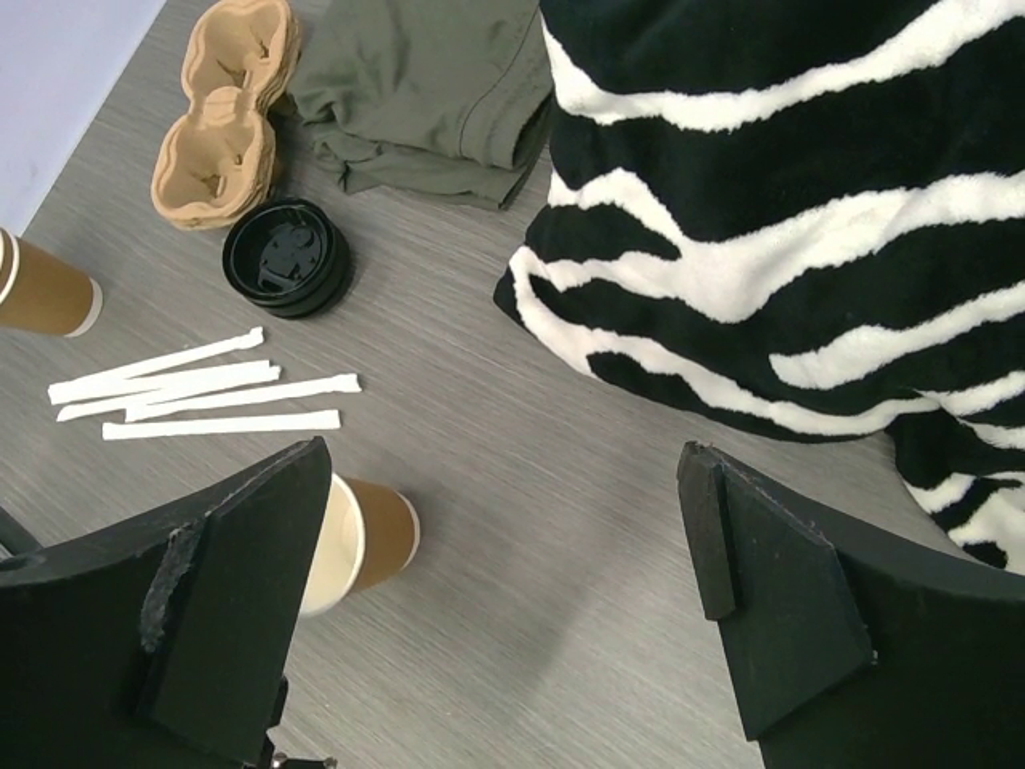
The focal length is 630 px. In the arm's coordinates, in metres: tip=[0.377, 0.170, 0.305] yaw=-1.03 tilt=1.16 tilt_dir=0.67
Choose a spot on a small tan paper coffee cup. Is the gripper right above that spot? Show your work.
Small tan paper coffee cup: at (369, 540)
Going straight down, the gripper lands at: (627, 523)
Gap right in the image: about -0.137 m
Gap up in the image: about -0.014 m
Image right, in the arm's axes = (cos(yaw), sin(yaw)) = (cos(-1.03), sin(-1.03)) = (0.515, -0.857)
Image up, in the arm's axes = (-sin(yaw), cos(yaw)) = (0.857, 0.515)
Move = gap right * image right + gap up * image up = -0.137 * (0.515, -0.857) + (-0.014) * (0.857, 0.515) = (-0.083, 0.110) m
Goal = tip + move = (0.377, 0.170) + (-0.083, 0.110) = (0.294, 0.280) m
Distance to move = sqrt((-0.083)^2 + 0.110^2) = 0.138 m
Lined up (within 0.02 m)? 0.138 >= 0.02, so no
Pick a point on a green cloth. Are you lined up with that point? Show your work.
Green cloth: at (422, 95)
Going straight down, the gripper lands at: (627, 523)
Gap right in the image: about -0.147 m
Gap up in the image: about 0.337 m
Image right, in the arm's axes = (cos(yaw), sin(yaw)) = (cos(-1.03), sin(-1.03)) = (0.515, -0.857)
Image up, in the arm's axes = (-sin(yaw), cos(yaw)) = (0.857, 0.515)
Move = gap right * image right + gap up * image up = -0.147 * (0.515, -0.857) + 0.337 * (0.857, 0.515) = (0.213, 0.300) m
Goal = tip + move = (0.377, 0.170) + (0.213, 0.300) = (0.590, 0.470) m
Distance to move = sqrt(0.213^2 + 0.300^2) = 0.368 m
Lined up (within 0.02 m)? 0.368 >= 0.02, so no
